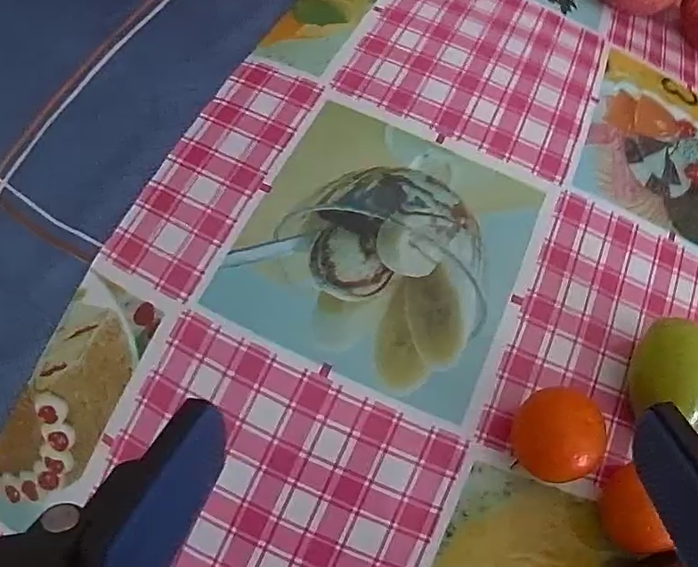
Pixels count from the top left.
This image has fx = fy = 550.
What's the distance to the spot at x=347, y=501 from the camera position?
The spot at x=347, y=501 sits about 7.5 inches away.
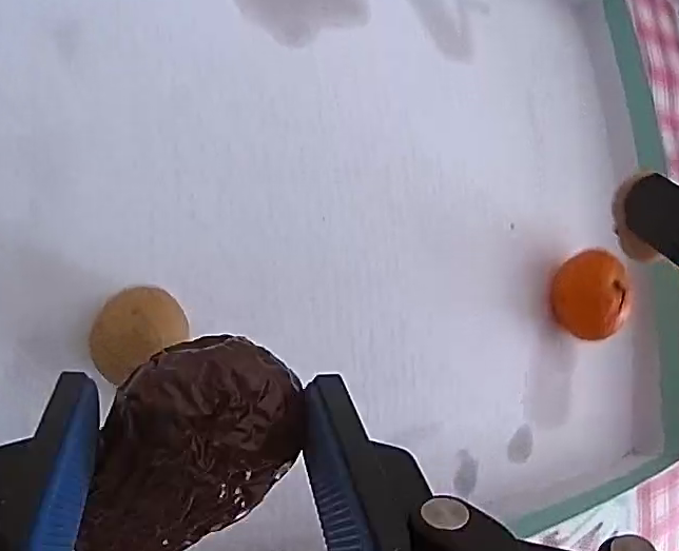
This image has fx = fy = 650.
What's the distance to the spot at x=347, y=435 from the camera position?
The spot at x=347, y=435 sits about 3.8 inches away.
